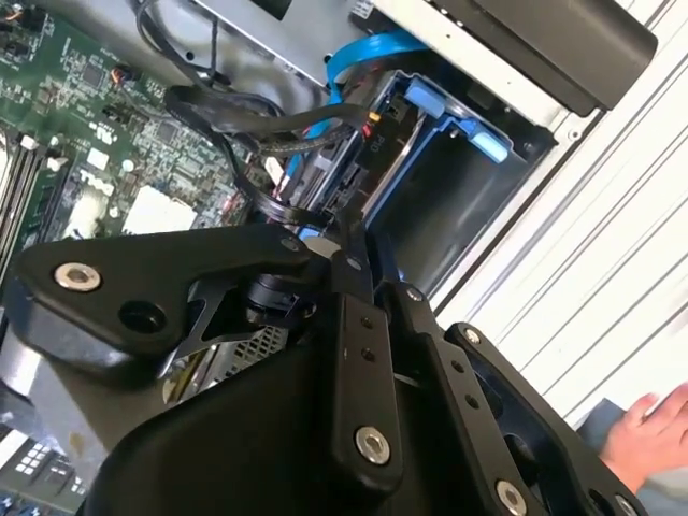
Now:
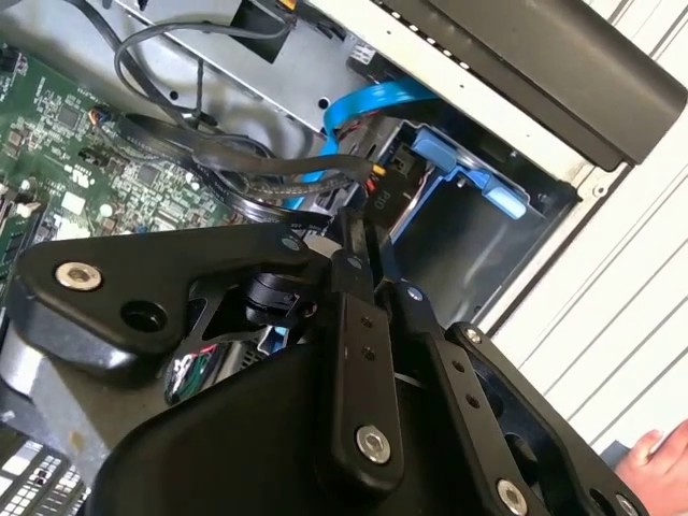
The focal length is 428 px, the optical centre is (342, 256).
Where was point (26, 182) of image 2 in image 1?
[55, 138]
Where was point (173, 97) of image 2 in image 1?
[189, 57]
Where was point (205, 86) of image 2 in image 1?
[219, 46]
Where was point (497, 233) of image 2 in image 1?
[486, 183]
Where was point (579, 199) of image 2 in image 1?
[556, 142]
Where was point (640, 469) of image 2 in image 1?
[634, 429]
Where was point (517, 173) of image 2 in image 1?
[501, 119]
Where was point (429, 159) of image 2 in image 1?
[421, 107]
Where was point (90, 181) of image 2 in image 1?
[113, 137]
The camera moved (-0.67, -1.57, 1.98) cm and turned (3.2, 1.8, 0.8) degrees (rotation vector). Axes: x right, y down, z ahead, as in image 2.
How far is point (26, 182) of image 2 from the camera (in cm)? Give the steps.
Same point in image 1: (55, 138)
Lens distortion: small
Corrected for the turn = (55, 138) rotated by (-3.2, -1.8, -0.8) degrees = (38, 165)
Disparity in y = 165 − 182 = -17 px
Pixels from centre = 165 − 256 = -91 px
Depth = (focal length × move down − pixels from centre × move ahead) ÷ disparity = (428 × (-1.57) − (-91) × 1.98) ÷ (-17) = (-671.96 − (-180.18)) ÷ (-17) = -491.78 ÷ (-17) = 28.9 cm
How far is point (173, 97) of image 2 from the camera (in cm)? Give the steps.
Same point in image 1: (189, 57)
Lens distortion: small
Corrected for the turn = (189, 57) rotated by (-3.2, -1.8, -0.8) degrees = (175, 85)
Disparity in y = 85 − 97 = -12 px
Pixels from centre = 85 − 256 = -171 px
Depth = (focal length × move down − pixels from centre × move ahead) ÷ disparity = (428 × (-1.57) − (-171) × 1.98) ÷ (-12) = (-671.96 − (-338.58)) ÷ (-12) = -333.38 ÷ (-12) = 27.8 cm
